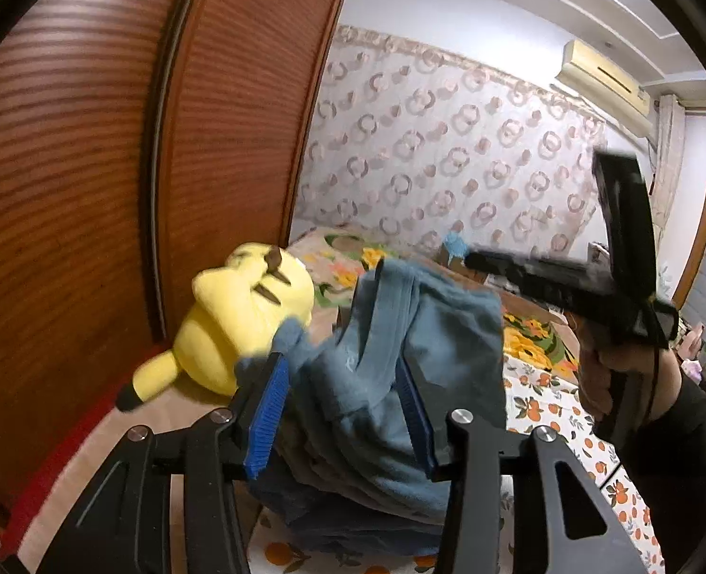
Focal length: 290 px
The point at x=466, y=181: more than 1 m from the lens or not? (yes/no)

yes

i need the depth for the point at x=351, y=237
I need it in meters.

1.285 m

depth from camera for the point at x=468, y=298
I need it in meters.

0.208 m

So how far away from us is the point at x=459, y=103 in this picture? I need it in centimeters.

155.5 cm

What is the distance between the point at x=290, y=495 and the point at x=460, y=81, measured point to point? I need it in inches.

83.8 in

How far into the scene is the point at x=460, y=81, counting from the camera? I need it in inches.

58.4 in

